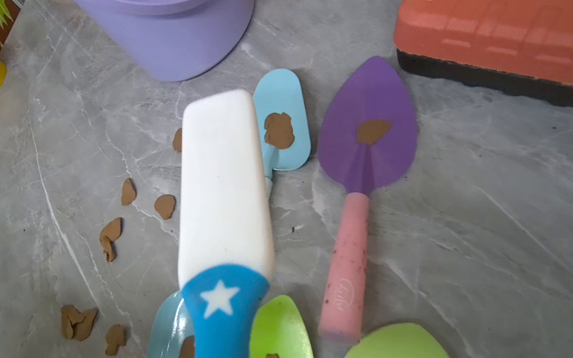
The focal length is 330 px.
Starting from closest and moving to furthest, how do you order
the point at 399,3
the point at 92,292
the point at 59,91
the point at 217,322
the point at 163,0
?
the point at 217,322, the point at 163,0, the point at 92,292, the point at 399,3, the point at 59,91

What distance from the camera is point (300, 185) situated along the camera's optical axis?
296 mm

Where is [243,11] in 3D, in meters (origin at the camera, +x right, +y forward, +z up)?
(-0.050, 0.370, 0.164)

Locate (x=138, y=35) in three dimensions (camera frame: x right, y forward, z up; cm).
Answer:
(-14.5, 31.5, 13.0)

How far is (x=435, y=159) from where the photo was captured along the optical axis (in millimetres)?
279

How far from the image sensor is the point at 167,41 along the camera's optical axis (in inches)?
12.86

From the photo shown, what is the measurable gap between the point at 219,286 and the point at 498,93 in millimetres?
270

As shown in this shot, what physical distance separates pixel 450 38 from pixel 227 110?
186 millimetres

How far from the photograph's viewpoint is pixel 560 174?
0.842 feet

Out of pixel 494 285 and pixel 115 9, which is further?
pixel 115 9

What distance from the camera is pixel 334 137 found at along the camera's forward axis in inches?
11.65

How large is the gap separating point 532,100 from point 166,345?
1.063 ft

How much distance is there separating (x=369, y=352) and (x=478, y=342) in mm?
63

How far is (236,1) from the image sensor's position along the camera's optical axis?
0.349m

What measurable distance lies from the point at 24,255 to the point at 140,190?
0.574ft

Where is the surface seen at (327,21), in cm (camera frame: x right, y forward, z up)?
(3.6, 36.7, 14.5)

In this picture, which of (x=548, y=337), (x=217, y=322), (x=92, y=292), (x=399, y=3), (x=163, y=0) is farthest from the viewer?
(x=399, y=3)

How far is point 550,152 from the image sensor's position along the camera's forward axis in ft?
0.867

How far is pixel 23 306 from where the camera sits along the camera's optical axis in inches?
12.18

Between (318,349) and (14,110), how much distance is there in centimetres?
56.2

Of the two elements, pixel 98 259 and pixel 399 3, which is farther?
pixel 399 3

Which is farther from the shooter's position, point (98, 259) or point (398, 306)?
point (98, 259)

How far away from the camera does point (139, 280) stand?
0.290 metres
